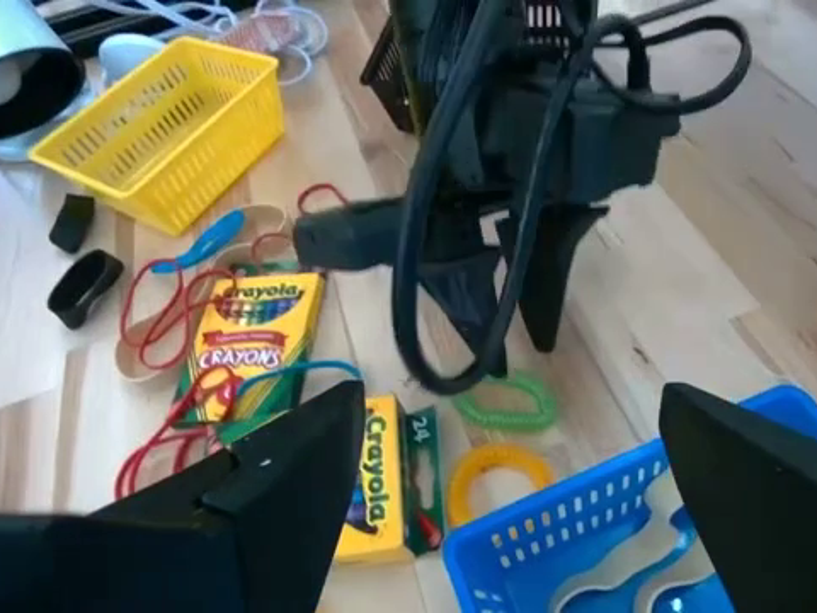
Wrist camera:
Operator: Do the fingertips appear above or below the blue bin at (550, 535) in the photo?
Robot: above
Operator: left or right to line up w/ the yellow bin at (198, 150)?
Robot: left
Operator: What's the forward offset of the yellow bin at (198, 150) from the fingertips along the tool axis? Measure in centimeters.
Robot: 30.1
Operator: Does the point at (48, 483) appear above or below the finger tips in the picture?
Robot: below
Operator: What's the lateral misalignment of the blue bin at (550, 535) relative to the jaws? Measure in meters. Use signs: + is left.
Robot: -0.027
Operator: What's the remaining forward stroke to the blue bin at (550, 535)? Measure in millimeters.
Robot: 88
